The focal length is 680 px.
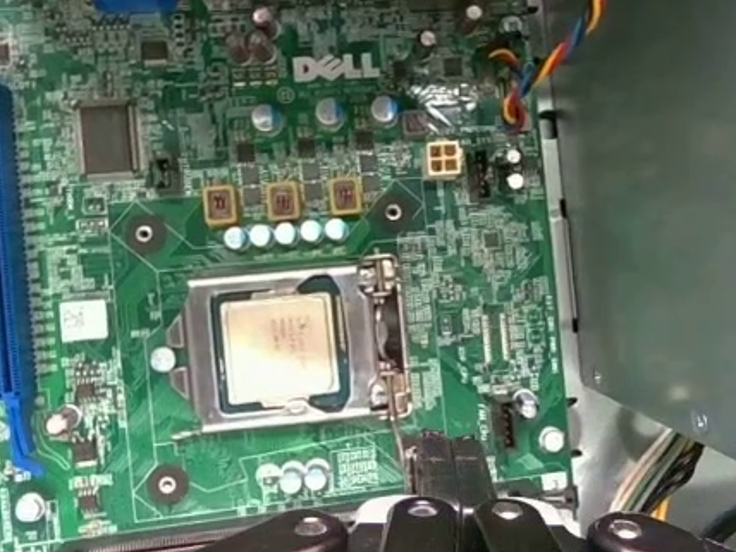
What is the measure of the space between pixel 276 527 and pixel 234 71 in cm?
14.5

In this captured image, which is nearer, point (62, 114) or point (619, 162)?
point (619, 162)

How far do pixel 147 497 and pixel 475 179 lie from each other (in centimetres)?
13.8

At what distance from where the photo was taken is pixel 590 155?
0.198m

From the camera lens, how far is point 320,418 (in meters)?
0.208

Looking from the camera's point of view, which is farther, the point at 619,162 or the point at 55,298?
the point at 55,298

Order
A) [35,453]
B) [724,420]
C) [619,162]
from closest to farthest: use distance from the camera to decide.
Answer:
1. [724,420]
2. [619,162]
3. [35,453]

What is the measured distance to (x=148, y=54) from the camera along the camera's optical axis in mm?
208

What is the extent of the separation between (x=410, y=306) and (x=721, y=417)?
3.85 inches

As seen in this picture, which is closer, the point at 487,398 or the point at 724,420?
the point at 724,420

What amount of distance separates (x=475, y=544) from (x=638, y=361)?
8.8 cm

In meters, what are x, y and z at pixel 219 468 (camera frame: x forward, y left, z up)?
(0.212, 0.045, -0.058)

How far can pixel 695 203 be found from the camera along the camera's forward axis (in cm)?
14.3

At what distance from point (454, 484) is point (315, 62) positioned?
134 mm

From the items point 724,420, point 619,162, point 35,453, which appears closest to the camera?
point 724,420

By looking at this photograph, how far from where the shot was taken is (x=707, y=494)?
231mm

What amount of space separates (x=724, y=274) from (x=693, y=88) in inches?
1.57

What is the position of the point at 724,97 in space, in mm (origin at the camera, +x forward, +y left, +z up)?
(127, -70, 35)

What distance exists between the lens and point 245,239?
8.20 inches

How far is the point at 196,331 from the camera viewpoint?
8.19 inches

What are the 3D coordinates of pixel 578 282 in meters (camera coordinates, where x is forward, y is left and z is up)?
(0.222, -0.070, -0.002)

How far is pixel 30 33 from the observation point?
206 mm

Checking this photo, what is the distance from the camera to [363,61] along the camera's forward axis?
0.694 feet
